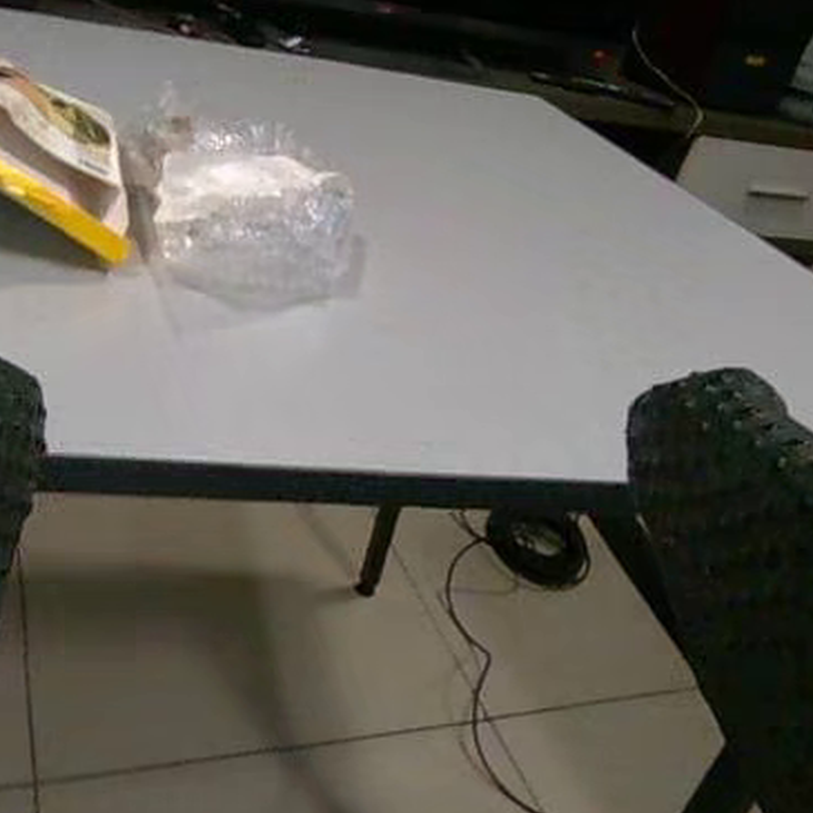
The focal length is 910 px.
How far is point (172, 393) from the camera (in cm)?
34.5
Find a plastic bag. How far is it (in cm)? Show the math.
Location: (250, 221)
Endpoints: (130, 176), (350, 241)
Size in the image = sqrt((350 - 130)^2 + (241 - 176)^2) = 229 px
Real size ≈ 11.8 cm
Distance from the camera = focal length * real size / size in the image = 910 * 11.8 / 229 = 46.9 cm
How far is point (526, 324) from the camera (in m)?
0.457
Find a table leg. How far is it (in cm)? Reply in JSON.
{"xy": [384, 524], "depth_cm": 125.3}
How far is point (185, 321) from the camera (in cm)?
39.5
